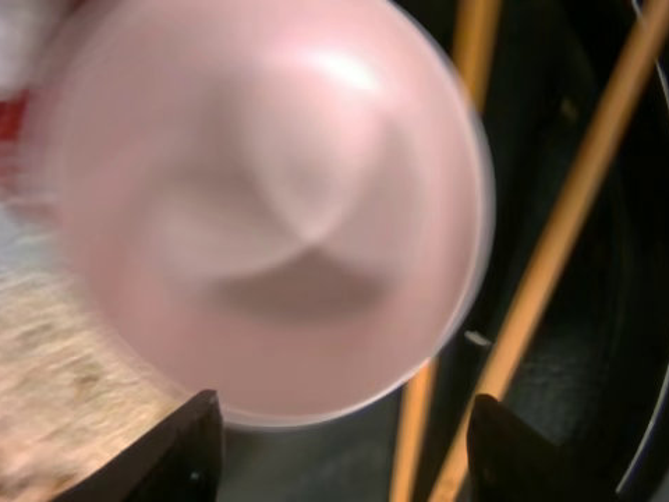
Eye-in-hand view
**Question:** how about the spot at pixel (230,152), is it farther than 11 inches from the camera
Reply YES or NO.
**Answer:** NO

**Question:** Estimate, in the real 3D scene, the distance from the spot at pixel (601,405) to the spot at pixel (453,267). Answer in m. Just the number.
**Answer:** 0.069

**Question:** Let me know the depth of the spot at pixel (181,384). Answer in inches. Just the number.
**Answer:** 5.5

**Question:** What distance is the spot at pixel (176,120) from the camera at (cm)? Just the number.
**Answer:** 15.6

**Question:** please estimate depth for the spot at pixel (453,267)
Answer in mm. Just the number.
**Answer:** 153

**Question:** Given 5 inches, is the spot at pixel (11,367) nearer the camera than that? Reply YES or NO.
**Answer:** NO

